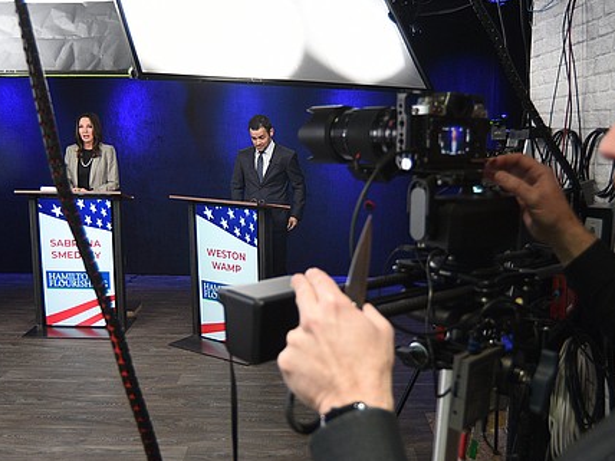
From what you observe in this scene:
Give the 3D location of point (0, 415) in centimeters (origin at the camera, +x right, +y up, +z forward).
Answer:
(-150, -91, 302)

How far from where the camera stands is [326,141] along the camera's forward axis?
1.10m

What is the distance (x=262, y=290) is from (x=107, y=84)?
6282mm

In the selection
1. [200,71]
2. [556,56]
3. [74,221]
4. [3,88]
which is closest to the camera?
[74,221]

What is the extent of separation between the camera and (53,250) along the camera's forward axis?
4.23 meters

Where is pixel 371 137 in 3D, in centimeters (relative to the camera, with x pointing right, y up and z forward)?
(11, 16, 103)

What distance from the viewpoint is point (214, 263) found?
403 cm

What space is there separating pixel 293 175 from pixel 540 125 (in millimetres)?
3111

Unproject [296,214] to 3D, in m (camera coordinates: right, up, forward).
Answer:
(-0.08, 0.12, 4.78)

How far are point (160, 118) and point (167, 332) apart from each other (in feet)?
9.65

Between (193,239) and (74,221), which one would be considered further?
(193,239)

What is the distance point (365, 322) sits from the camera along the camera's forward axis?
0.75 metres

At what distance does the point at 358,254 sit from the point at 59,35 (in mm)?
3730

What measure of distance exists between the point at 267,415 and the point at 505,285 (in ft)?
7.46

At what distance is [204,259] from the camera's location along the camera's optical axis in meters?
4.09

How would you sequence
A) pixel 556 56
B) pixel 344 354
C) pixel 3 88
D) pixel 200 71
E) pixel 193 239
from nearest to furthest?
1. pixel 344 354
2. pixel 556 56
3. pixel 200 71
4. pixel 193 239
5. pixel 3 88

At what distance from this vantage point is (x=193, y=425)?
2940 millimetres

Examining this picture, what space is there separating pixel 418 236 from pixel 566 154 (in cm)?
192

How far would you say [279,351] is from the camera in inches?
31.1

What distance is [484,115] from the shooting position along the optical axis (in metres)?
1.09

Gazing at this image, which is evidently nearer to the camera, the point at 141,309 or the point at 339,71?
the point at 339,71

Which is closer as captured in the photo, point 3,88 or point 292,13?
point 292,13

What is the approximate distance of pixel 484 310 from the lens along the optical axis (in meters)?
0.99
